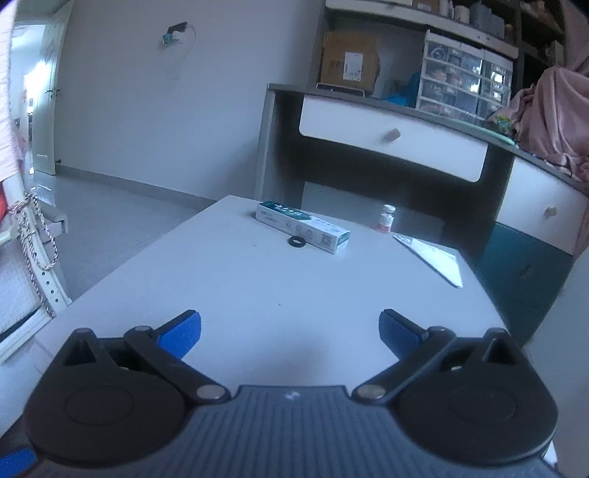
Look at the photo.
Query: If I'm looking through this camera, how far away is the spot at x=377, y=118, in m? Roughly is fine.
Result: Approx. 0.67m
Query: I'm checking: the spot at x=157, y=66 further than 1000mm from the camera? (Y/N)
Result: Y
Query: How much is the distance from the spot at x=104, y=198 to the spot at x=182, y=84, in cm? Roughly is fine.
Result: Approx. 103cm
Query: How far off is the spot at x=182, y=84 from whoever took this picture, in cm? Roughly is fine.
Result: Approx. 137cm
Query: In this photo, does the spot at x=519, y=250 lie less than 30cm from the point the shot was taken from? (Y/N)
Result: N
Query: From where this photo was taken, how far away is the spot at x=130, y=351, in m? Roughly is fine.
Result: Approx. 0.08m
